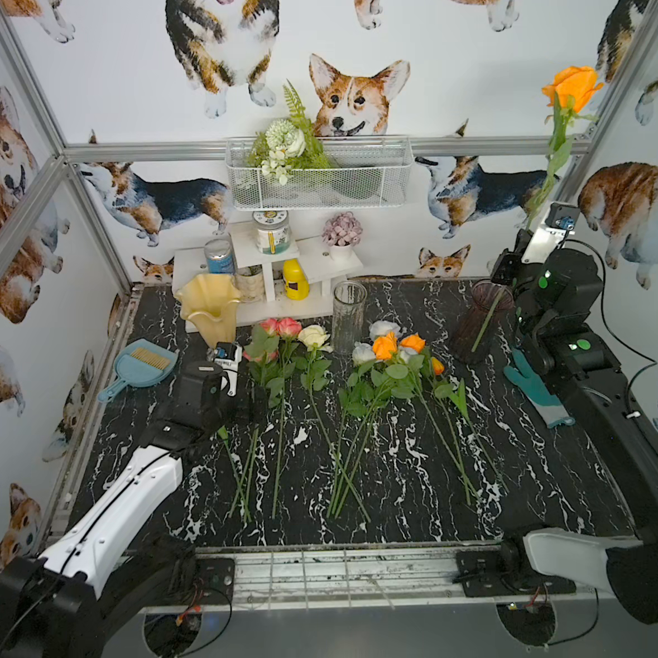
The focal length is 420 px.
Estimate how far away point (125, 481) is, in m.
0.513
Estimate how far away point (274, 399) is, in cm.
98.9
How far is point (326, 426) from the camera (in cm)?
94.0
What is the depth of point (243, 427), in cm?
95.4
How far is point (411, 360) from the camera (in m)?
0.986
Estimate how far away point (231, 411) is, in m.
0.725
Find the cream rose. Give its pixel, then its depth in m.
(313, 339), 1.059 m
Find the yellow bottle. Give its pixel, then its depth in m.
(297, 285), 1.122 m
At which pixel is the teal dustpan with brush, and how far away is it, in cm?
(140, 363), 105.2 cm
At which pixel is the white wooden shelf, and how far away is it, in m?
(298, 282), 1.112 m
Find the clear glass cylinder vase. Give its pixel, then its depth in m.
(349, 302), 0.941 m
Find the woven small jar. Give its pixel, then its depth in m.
(250, 280), 1.137 m
